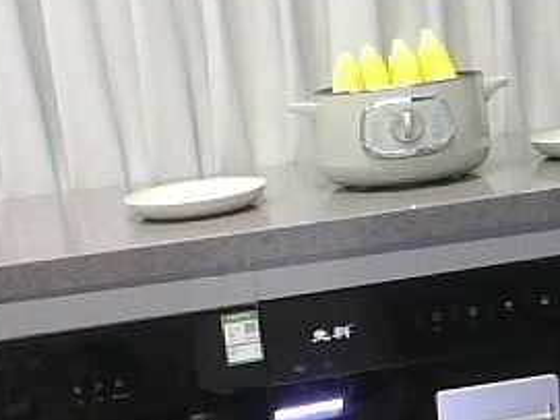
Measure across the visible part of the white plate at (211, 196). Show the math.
Real size ≈ 17.1 cm
Edges: (131, 207), (261, 190)
Size in pixels = √((261 - 131)² + (207 - 190)²) = 131 px
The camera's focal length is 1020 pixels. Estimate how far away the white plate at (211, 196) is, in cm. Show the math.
Depth = focal length × real size / size in pixels = 1020 × 17.1 / 131 = 133.1 cm
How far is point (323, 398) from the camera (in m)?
1.300
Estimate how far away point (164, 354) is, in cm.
125.4
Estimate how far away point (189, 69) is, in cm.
180.3
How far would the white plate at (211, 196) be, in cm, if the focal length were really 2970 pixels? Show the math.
Depth = focal length × real size / size in pixels = 2970 × 17.1 / 131 = 387.7 cm
